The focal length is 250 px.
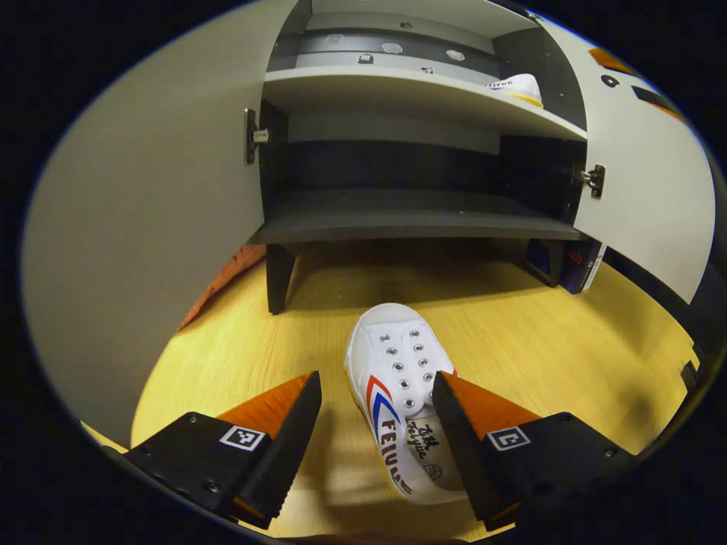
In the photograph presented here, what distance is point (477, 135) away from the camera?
15.17 inches

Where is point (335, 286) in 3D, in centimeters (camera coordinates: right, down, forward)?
(-4.1, 2.3, 34.8)

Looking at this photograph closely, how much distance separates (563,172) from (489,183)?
19.6cm

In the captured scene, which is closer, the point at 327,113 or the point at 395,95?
the point at 395,95

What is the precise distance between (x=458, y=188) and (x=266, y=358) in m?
0.488

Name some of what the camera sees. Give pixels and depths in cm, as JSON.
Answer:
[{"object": "floor", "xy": [560, 341], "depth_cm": 22.4}]

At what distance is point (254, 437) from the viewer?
0.064 m

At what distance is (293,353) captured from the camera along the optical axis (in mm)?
238

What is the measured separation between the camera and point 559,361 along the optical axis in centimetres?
19.6

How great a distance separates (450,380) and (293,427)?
9.6 centimetres

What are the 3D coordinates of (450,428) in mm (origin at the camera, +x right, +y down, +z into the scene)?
(44, 93, 95)

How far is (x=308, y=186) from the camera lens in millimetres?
437

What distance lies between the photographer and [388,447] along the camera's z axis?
0.354 ft

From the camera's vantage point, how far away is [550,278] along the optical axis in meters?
0.323

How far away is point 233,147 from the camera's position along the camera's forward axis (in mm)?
133

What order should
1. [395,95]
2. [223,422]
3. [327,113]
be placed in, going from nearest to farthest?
[223,422] < [395,95] < [327,113]

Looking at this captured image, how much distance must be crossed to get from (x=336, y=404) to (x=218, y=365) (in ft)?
0.455

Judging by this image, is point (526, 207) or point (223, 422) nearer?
point (223, 422)
